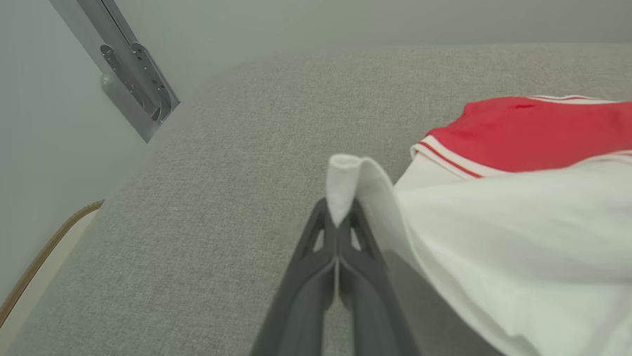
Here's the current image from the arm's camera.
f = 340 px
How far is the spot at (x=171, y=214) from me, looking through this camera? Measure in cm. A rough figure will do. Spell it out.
Twenty-four centimetres.

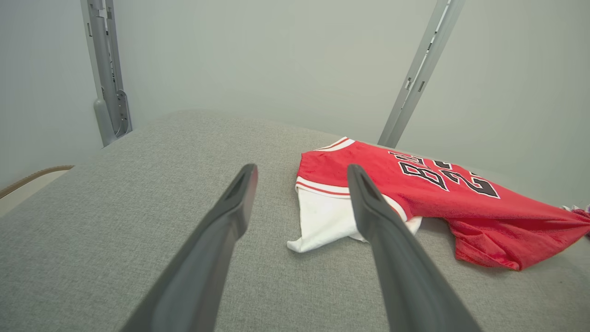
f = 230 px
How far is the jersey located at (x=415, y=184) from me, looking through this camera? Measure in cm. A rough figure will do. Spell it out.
Twenty-nine centimetres.

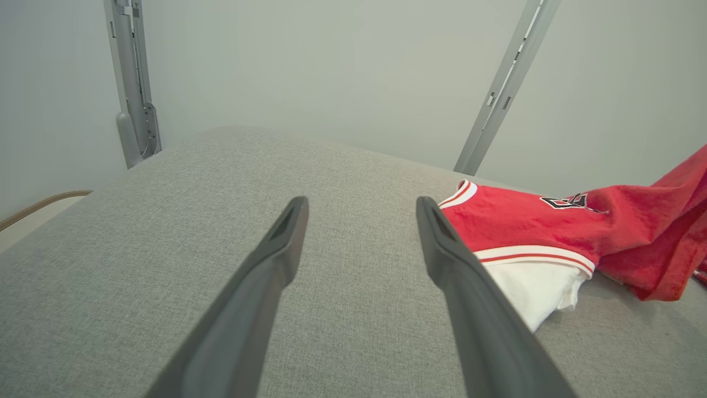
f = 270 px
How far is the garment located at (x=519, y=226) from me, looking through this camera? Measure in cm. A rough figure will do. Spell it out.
Twenty-eight centimetres.

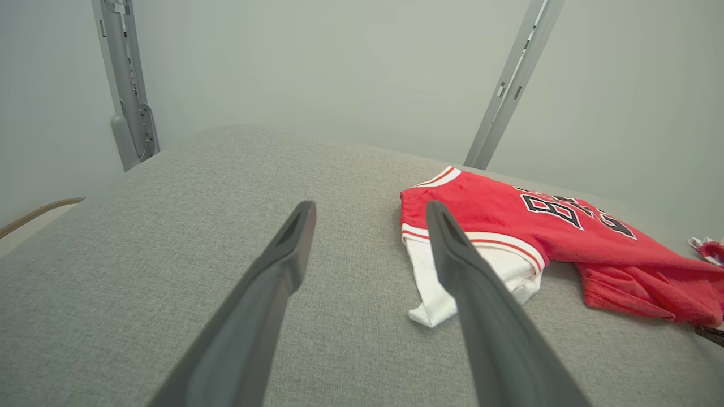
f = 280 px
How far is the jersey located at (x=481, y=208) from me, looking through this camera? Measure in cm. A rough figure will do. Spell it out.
Twenty-nine centimetres.

